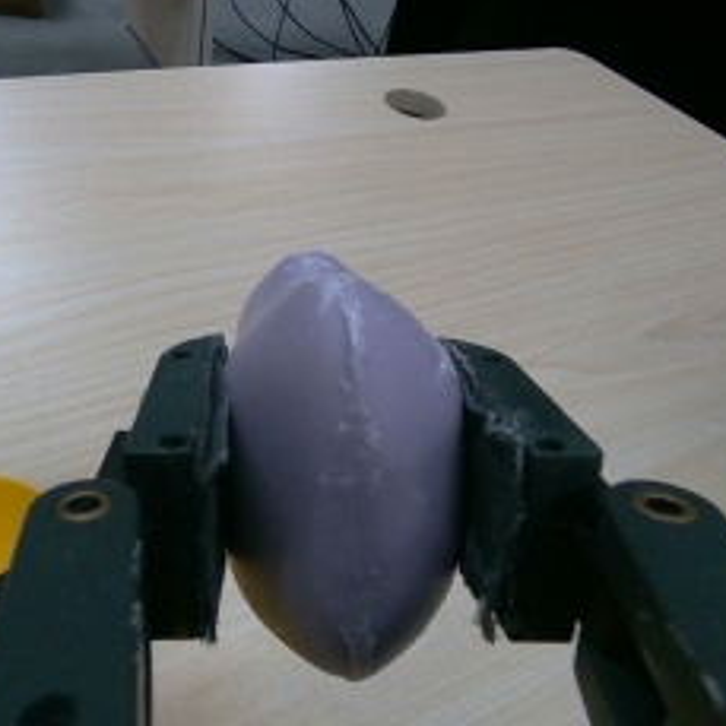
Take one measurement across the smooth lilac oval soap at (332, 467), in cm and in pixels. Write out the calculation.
Real span ≈ 2.8 cm
Endpoints: (236, 467), (461, 467)
Span in pixels = 461 - 236 = 225 px
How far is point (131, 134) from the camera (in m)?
0.447
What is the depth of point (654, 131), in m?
0.572
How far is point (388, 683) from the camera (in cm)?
22.1
